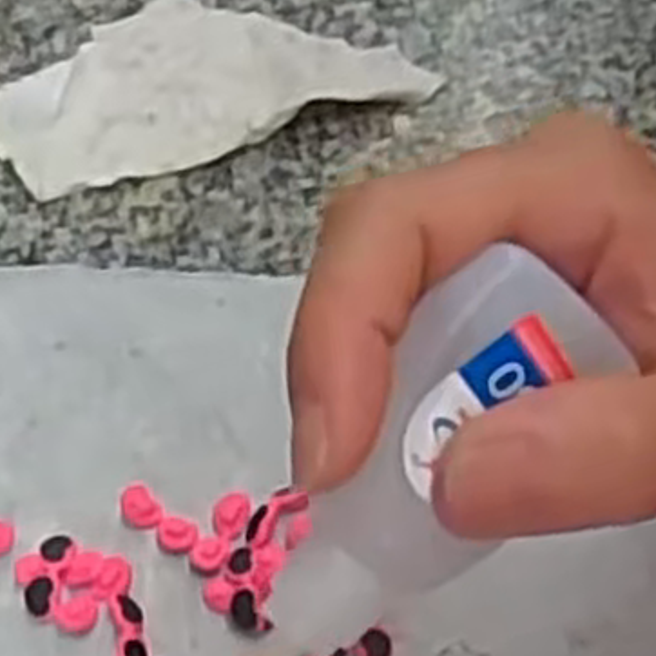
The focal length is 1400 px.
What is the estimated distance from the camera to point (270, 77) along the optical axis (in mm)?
462

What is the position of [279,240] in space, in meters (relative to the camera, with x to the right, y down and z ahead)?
(-0.015, -0.027, 0.435)

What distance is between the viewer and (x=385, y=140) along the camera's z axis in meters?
0.458

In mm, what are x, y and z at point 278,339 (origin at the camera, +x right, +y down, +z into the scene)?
(-15, 4, 417)

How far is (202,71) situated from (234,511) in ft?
0.526

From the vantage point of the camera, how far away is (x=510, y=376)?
205mm

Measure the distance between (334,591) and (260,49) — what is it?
0.298 meters

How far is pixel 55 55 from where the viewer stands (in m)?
0.479

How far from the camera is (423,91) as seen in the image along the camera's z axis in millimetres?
465

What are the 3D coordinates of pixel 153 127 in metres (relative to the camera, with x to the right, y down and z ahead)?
(-0.057, -0.064, 0.455)

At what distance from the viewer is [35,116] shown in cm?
45.9

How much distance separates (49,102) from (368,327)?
0.290 meters

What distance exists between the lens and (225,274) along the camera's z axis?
0.427m

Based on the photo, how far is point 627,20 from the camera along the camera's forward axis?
0.483 meters

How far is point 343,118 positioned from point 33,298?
0.385ft

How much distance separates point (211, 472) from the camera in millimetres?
393
